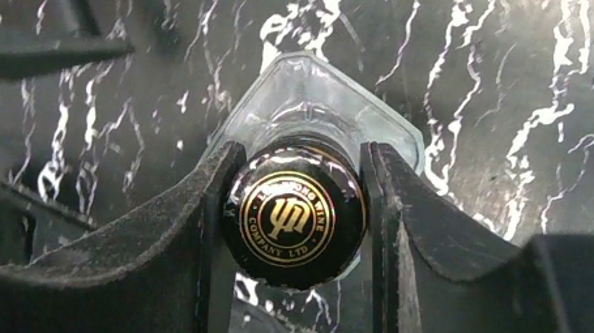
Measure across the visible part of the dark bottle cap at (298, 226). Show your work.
Actual span ≈ 3.1 cm
Edge pixels: (262, 149), (325, 281)
Span in pixels = √((325 − 262)² + (281 − 149)²) = 146 px
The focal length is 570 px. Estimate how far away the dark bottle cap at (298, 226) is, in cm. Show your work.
Depth = focal length × actual span ÷ span in pixels = 570 × 3.1 ÷ 146 = 12.1 cm
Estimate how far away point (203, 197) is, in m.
0.102
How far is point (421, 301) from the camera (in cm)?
6.4
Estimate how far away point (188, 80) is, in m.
0.447
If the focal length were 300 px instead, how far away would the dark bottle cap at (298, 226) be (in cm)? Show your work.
Depth = focal length × actual span ÷ span in pixels = 300 × 3.1 ÷ 146 = 6.4 cm
